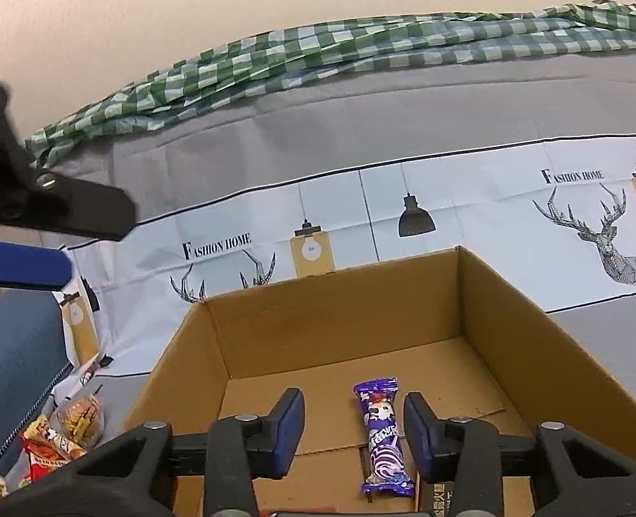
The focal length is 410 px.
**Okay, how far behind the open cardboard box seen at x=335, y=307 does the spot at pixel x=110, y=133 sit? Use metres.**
0.238 meters more distance.

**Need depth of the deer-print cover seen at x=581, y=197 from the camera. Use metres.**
About 0.588 meters.

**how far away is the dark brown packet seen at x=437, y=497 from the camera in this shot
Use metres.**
Around 0.219 meters.

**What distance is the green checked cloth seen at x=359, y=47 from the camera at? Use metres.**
Its depth is about 0.649 meters.

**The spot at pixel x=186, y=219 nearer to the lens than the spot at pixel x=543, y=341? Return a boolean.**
False

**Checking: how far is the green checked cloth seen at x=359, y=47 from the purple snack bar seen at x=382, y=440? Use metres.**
Best guess: 0.620 meters.

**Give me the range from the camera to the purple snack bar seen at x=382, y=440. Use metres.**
0.281 meters from the camera.

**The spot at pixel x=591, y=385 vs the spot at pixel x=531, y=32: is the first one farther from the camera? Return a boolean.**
False

